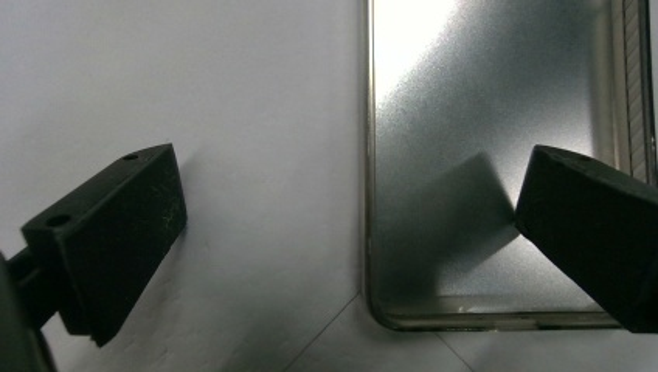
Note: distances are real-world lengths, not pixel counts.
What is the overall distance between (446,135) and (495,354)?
63 mm

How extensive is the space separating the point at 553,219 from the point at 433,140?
0.04m

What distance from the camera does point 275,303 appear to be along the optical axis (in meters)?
0.09

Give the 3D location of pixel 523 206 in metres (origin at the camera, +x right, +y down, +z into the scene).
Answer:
(0.048, 0.005, 0.082)

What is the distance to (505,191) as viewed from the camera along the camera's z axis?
96mm

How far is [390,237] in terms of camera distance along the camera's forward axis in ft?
0.31

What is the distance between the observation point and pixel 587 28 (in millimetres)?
101

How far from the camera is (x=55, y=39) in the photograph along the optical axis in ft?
0.31

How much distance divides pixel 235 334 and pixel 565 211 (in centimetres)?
8.4

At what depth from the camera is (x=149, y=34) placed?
0.10 metres

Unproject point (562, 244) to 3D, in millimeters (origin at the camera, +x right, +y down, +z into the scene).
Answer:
(49, 12, 71)

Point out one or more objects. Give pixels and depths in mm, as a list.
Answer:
- phone [497,146]: 97 mm

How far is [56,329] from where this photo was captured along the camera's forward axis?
88 mm

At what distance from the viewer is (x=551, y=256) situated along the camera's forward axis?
0.244ft

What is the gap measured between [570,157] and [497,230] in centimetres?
3.2
